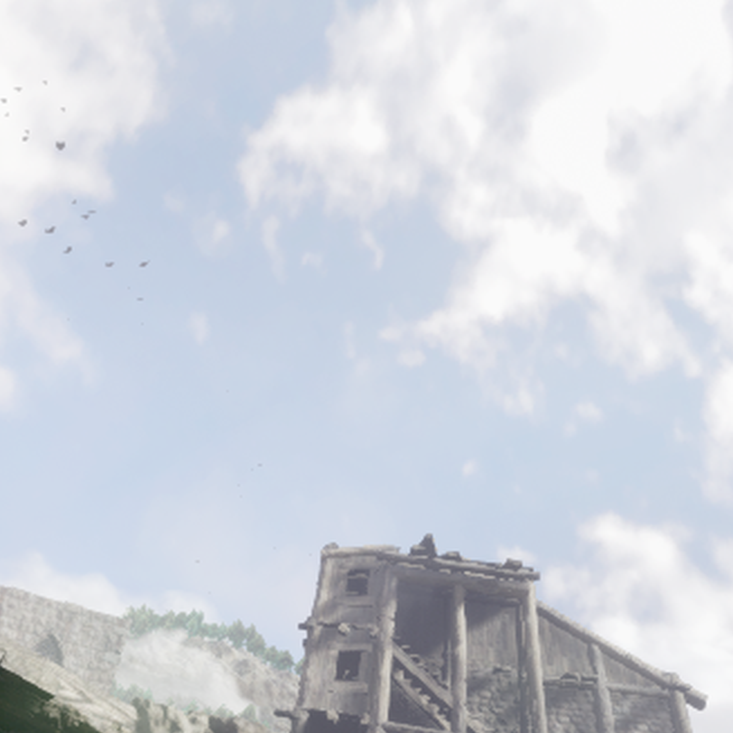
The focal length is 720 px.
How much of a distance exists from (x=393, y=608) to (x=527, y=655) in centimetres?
431

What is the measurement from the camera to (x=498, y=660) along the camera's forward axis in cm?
2332

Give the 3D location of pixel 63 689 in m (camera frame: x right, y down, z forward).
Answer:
(-2.11, 2.26, 4.56)

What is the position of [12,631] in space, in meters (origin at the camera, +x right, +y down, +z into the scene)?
(-14.49, 10.94, 26.98)

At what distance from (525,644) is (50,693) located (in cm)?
1987

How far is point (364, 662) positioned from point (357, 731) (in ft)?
7.68

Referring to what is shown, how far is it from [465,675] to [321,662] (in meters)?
4.36

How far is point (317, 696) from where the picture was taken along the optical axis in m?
20.2

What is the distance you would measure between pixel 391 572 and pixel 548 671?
6238 millimetres

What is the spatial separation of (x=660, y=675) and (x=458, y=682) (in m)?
7.38

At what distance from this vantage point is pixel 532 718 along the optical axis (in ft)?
65.7

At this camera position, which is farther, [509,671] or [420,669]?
[509,671]

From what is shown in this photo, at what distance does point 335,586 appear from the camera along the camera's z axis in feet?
74.8

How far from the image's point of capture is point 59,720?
445 centimetres

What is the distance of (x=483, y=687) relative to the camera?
74.3ft

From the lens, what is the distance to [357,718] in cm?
1994

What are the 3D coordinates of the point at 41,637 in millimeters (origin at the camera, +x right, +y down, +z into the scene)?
(-13462, 11350, 27346)

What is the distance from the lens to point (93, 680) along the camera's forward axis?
2727 centimetres

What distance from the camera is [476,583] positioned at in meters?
22.8
